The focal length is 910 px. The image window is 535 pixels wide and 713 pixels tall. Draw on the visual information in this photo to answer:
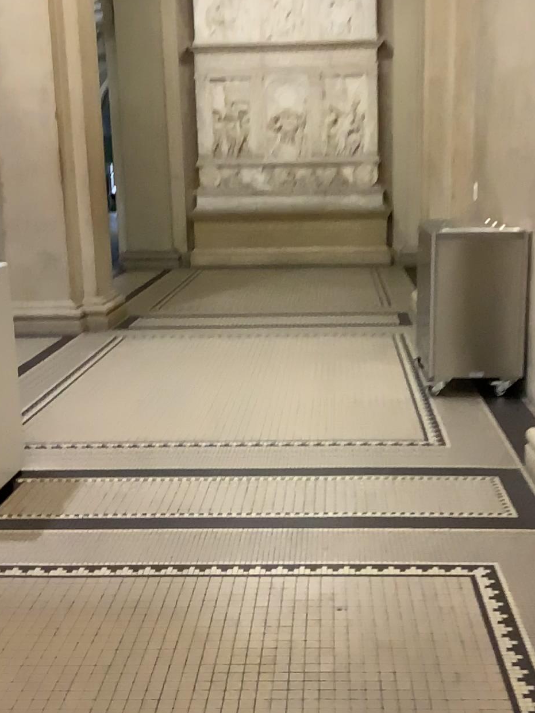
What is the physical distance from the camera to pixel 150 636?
2864 mm

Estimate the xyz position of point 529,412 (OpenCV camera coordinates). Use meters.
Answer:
(1.38, 0.30, 4.76)

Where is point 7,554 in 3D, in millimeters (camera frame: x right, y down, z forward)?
(-974, 746, 3496)

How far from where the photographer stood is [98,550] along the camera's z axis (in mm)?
3517

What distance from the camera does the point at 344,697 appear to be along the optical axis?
2.51 meters

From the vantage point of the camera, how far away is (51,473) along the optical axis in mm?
4414

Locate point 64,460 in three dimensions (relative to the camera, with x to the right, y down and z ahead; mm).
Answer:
(-998, 509, 4549)

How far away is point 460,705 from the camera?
2.45m

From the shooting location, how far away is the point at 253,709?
2463 mm

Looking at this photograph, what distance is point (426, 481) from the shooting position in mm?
4103

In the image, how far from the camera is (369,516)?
3.76 m

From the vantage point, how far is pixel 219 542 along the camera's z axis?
11.7ft
